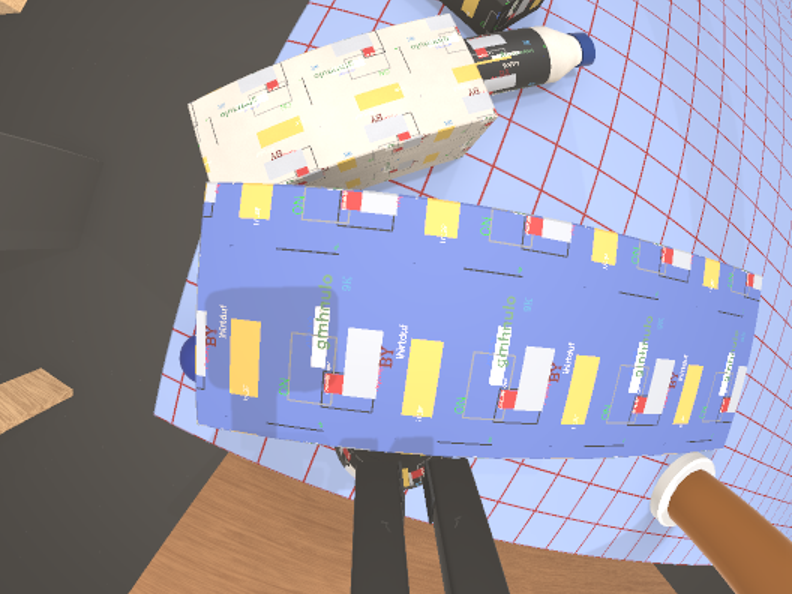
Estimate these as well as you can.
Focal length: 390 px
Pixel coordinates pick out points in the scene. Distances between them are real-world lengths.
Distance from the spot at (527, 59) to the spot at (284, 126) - 17.9 cm
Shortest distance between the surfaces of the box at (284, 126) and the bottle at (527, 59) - 0.5 cm
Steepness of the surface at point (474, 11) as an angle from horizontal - 90 deg
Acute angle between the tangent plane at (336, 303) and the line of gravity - 90 deg
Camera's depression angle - 84 deg
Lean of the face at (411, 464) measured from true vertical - 2 deg
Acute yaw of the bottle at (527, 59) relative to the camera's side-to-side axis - 20 deg
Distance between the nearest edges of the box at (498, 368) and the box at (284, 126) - 0.8 cm
